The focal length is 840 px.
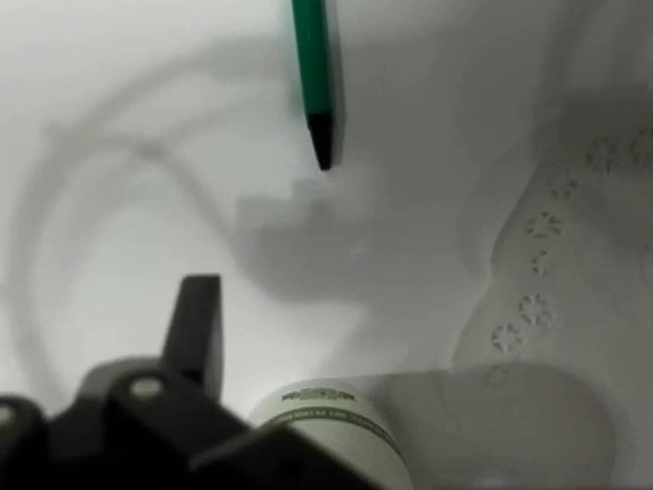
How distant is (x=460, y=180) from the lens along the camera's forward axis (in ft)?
0.976

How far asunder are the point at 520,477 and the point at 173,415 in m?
0.270

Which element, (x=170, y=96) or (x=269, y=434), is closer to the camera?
(x=269, y=434)

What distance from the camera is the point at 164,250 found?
0.302 meters

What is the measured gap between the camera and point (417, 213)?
30.2cm

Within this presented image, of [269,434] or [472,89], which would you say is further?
[472,89]

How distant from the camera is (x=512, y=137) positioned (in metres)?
0.292

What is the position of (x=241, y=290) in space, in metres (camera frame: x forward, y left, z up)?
(0.310, 0.031, -0.017)

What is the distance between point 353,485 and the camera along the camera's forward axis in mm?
91

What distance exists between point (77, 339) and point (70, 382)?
0.019 meters

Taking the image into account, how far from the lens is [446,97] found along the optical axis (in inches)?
11.25

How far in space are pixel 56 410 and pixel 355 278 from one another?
0.128 meters

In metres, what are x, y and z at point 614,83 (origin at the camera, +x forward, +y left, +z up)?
(0.286, -0.097, 0.055)

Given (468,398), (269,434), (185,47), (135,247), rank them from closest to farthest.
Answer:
(269,434) < (185,47) < (135,247) < (468,398)

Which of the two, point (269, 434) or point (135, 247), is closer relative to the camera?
point (269, 434)

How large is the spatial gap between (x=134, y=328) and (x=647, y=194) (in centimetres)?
19.3

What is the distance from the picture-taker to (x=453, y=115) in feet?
0.946

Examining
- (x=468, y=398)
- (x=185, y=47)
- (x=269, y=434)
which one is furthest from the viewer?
(x=468, y=398)

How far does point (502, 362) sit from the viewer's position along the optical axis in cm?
32.8

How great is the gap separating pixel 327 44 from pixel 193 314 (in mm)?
157

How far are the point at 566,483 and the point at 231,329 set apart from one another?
0.504 feet

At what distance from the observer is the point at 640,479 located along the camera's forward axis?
0.353 metres

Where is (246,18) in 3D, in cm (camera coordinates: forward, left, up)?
(27.3, 2.6, 7.5)
